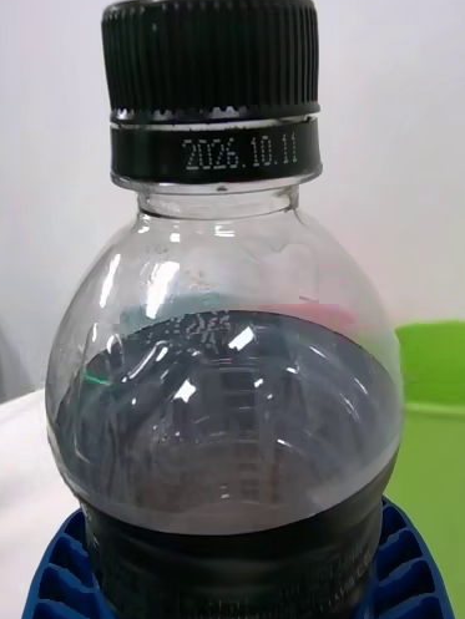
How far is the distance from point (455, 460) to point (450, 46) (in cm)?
30.6

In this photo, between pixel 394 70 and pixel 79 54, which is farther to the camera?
pixel 79 54

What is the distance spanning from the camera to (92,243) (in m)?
0.93

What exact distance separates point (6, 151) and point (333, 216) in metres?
0.86

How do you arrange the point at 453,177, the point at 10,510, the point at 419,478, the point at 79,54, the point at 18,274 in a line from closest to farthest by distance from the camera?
1. the point at 419,478
2. the point at 453,177
3. the point at 10,510
4. the point at 79,54
5. the point at 18,274

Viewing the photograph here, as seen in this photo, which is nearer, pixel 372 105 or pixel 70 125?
pixel 372 105

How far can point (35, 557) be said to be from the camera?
52.3cm

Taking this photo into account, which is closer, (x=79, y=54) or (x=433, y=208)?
(x=433, y=208)

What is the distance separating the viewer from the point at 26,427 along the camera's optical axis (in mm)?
864

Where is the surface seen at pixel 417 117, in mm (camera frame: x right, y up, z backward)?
(152, 157, -413)

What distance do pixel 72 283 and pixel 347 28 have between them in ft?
2.53

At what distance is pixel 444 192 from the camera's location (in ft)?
1.35

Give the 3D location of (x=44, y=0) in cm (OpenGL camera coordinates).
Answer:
(-30.1, 49.2, -81.5)

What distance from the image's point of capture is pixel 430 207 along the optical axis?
42.5 centimetres

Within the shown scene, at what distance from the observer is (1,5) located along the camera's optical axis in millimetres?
909

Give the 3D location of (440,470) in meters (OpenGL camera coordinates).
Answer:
(0.126, -0.097, -0.288)

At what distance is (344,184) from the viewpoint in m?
0.48

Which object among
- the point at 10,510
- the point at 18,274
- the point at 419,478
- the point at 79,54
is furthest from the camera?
the point at 18,274

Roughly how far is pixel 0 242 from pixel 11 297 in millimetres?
159

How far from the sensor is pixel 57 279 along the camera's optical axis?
109.9 centimetres

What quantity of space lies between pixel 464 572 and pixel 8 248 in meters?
1.24

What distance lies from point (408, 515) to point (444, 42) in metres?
0.35

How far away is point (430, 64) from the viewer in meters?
0.40
